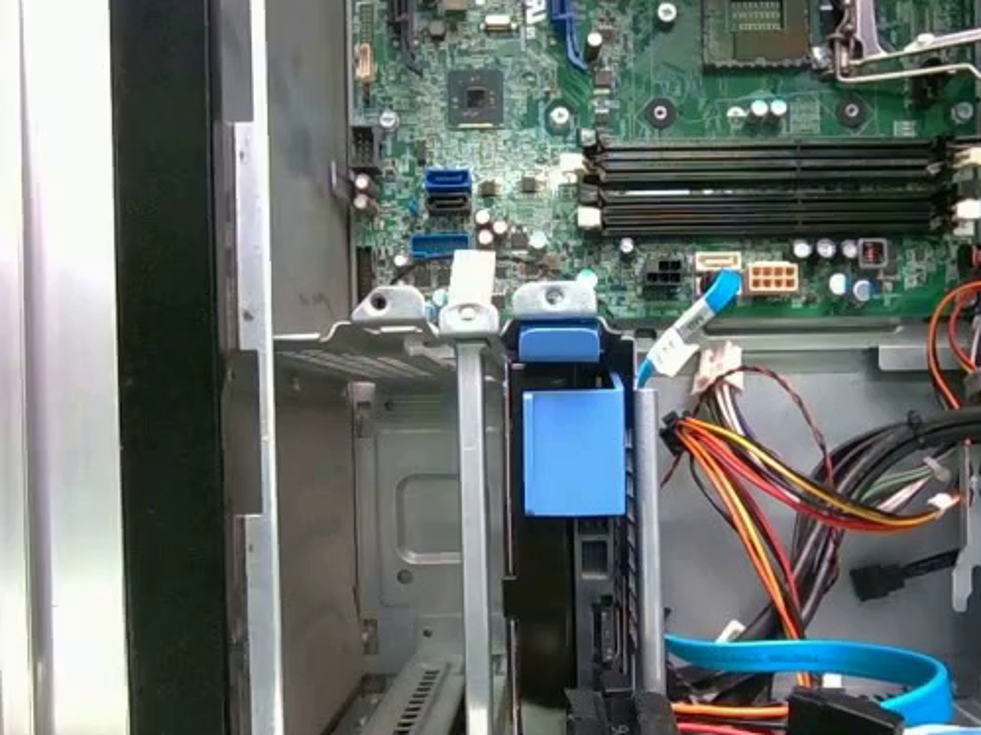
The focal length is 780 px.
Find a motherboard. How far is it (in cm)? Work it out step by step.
Position in the image: (620, 118)
Opposite edges: (352, 135), (972, 135)
Size in the image = 972 - 352 = 620 px
Real size: about 23.8 cm
Depth = focal length * real size / size in the image = 780 * 23.8 / 620 = 29.9 cm
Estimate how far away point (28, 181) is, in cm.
31.5
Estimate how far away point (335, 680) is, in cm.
26.2
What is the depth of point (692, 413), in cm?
30.5
